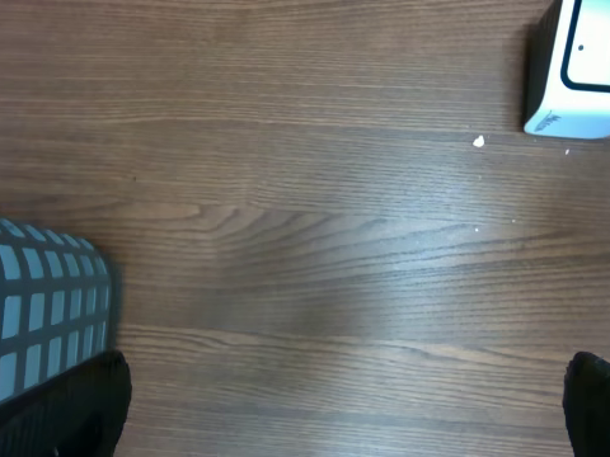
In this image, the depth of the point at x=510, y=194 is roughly 39.5cm.
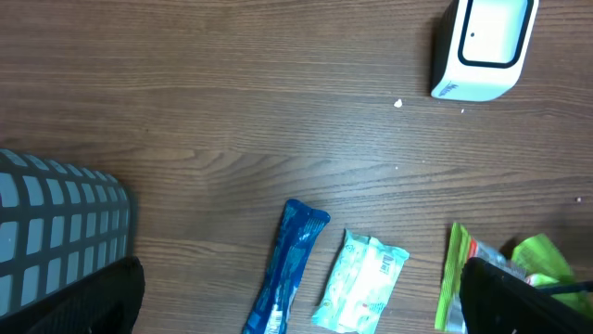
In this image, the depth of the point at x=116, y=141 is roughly 42.1cm.
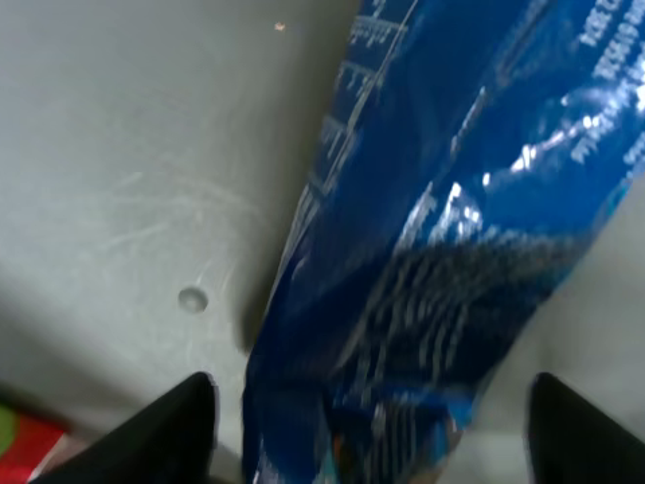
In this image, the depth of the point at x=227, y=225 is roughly 9.8cm.
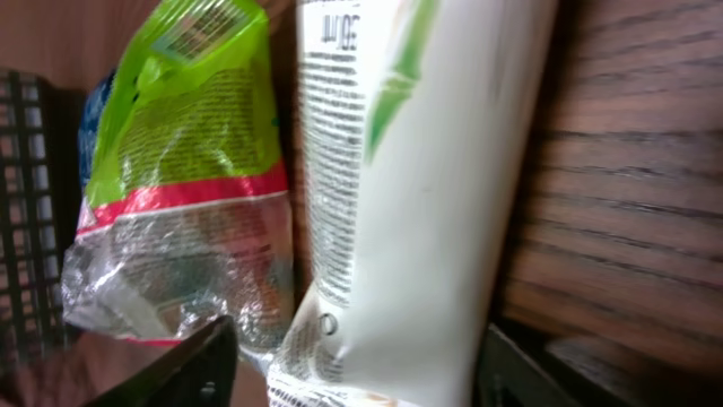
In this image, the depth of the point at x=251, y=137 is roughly 13.5cm.
